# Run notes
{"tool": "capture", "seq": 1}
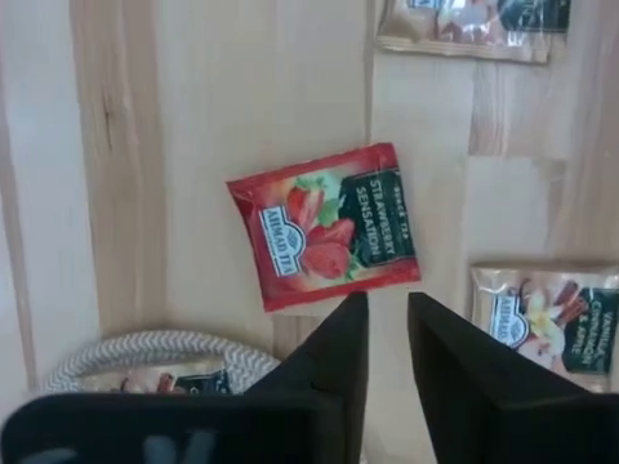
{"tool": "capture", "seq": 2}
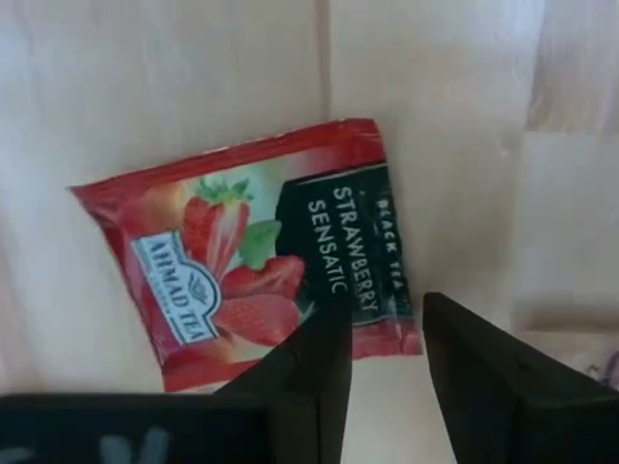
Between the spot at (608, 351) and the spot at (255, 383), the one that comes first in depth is the spot at (255, 383).
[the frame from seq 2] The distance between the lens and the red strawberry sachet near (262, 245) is 109 millimeters.
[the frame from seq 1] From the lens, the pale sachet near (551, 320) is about 184 millimeters away.
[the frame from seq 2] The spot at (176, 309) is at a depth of 120 millimeters.
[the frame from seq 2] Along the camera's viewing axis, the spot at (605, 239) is 95 millimeters out.
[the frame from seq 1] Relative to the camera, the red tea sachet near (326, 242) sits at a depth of 193 millimeters.
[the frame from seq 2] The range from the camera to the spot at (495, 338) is 74 millimeters.
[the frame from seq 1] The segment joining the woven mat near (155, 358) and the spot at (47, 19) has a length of 163 millimeters.
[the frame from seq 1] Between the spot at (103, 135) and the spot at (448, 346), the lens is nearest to the spot at (448, 346).
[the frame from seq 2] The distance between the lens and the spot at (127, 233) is 115 millimeters.
